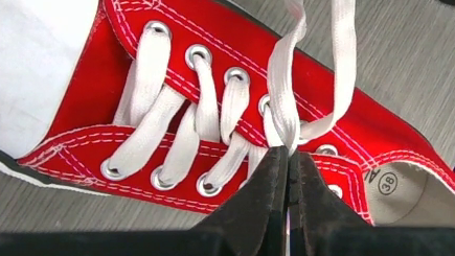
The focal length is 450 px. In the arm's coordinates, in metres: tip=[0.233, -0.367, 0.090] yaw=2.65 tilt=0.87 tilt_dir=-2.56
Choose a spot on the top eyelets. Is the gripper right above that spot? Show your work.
Top eyelets: pixel (327, 150)
Where the gripper would land: (209, 122)
Offset right in the image ≈ 0.027 m
Offset up in the image ≈ -0.005 m
Image right, in the arm's axes = (cos(yaw), sin(yaw)) = (cos(2.65), sin(2.65)) = (-0.882, 0.472)
Image up, in the arm's axes = (-sin(yaw), cos(yaw)) = (-0.472, -0.882)
Move = offset right · image right + offset up · image up = 0.027 · (-0.882, 0.472) + (-0.005) · (-0.472, -0.882) = (-0.021, 0.017) m
Target = tip + move = (0.233, -0.367) + (-0.021, 0.017) = (0.212, -0.350) m
Distance to move = √((-0.021)² + 0.017²) = 0.027 m
Lined up (within 0.02 m)? 0.027 ≥ 0.02, so no
